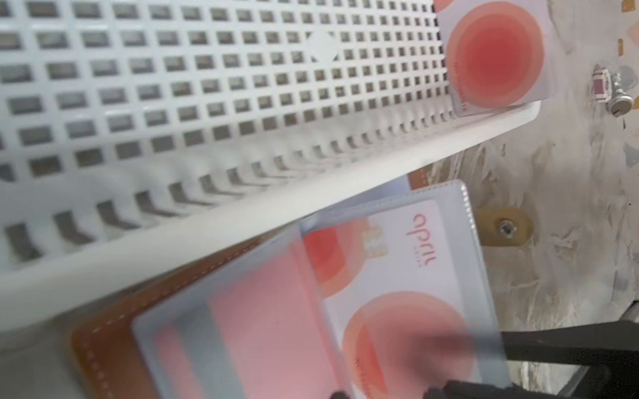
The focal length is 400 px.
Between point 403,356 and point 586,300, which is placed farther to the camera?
point 586,300

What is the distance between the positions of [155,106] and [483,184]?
0.668 feet

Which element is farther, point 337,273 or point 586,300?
point 586,300

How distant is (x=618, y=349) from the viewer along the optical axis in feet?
0.46

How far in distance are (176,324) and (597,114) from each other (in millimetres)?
498

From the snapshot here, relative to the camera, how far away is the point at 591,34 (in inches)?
16.66

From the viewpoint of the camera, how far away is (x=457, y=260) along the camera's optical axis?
145 millimetres

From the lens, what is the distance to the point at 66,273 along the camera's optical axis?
0.09 metres

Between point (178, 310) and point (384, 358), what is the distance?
0.08 metres

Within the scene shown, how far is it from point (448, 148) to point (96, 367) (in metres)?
0.14

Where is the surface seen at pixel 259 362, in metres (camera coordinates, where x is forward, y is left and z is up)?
(0.148, 0.019, -0.053)

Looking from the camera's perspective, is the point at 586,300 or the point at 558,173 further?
the point at 586,300

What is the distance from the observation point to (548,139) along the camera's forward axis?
331mm

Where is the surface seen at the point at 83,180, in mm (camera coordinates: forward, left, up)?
(122, 63, 5)

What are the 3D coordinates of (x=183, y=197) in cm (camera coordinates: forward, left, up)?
(13.8, 4.2, 0.1)

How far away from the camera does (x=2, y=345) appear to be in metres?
0.11

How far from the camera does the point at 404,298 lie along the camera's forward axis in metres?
0.15

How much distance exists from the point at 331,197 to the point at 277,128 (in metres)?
0.05

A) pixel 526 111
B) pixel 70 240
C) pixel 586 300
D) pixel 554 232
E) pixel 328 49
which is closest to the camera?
pixel 70 240

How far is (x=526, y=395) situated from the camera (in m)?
0.13

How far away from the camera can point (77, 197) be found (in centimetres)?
12.2

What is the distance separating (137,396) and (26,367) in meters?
0.03

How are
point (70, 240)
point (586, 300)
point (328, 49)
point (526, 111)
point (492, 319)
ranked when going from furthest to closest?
1. point (586, 300)
2. point (526, 111)
3. point (328, 49)
4. point (492, 319)
5. point (70, 240)
